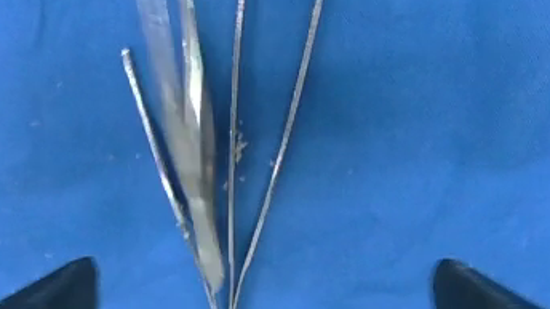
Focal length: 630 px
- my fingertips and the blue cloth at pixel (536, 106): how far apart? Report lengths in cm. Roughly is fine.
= 9
